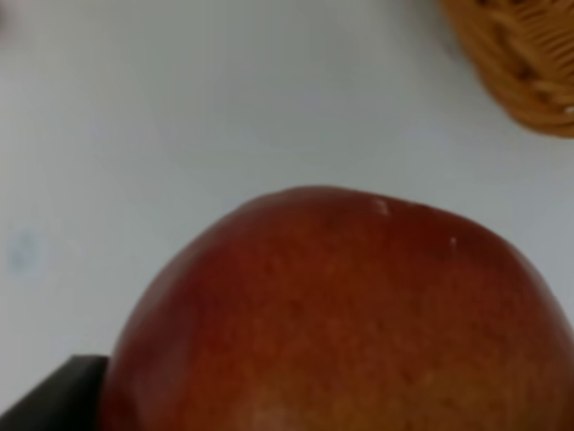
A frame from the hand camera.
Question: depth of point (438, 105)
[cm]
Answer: It's 26.5 cm away.

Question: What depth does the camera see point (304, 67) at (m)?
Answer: Roughly 0.249 m from the viewpoint.

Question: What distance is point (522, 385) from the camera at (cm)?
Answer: Depth: 9.0 cm.

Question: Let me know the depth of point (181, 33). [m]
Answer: 0.235 m from the camera.

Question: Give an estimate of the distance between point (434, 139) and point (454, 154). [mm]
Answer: About 10 mm apart.

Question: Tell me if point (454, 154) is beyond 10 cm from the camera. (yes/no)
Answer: Yes

